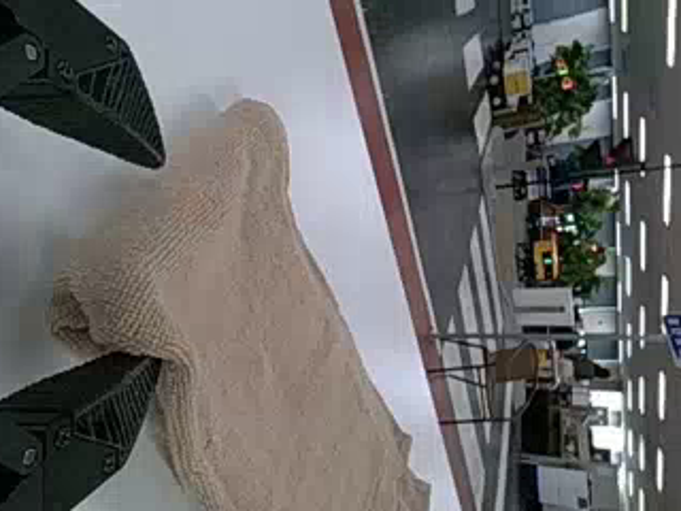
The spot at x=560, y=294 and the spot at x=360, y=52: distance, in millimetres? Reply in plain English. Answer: The actual distance between the spot at x=560, y=294 and the spot at x=360, y=52 is close to 6081 millimetres.
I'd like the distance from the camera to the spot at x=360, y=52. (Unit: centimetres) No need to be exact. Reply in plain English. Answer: From the viewpoint of this photo, the spot at x=360, y=52 is 279 centimetres away.
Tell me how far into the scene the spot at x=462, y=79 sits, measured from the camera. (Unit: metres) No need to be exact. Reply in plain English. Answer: The distance from the camera to the spot at x=462, y=79 is 5.91 metres.
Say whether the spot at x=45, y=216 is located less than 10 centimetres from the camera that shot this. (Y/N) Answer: N
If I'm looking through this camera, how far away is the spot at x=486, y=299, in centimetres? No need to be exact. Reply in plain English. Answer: The estimated depth of the spot at x=486, y=299 from the camera is 595 centimetres.
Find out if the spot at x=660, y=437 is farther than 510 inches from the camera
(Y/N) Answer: N
